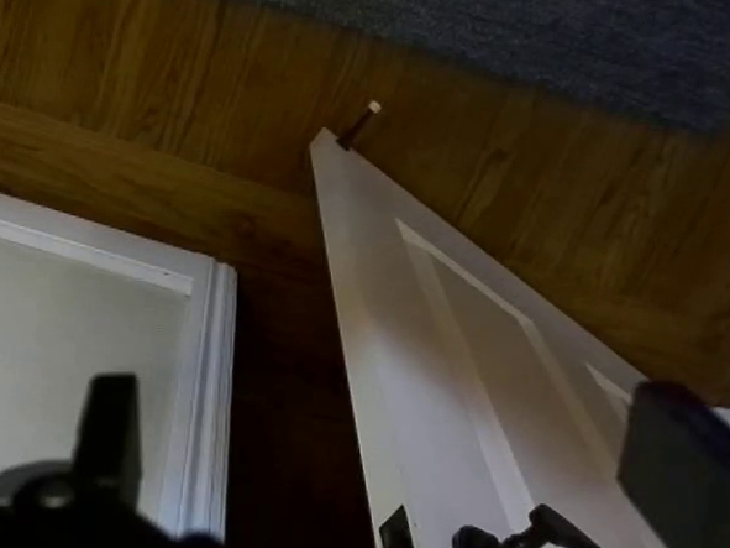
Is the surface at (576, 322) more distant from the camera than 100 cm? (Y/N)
Y
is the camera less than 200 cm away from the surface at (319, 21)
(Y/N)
Y
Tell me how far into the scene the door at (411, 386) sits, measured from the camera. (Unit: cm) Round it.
I'd estimate 77 cm.
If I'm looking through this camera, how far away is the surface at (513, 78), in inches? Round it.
59 in, roughly.
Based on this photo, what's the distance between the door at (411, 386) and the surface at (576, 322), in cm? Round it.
100 cm or so.
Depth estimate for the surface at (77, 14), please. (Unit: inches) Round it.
54 in, roughly.
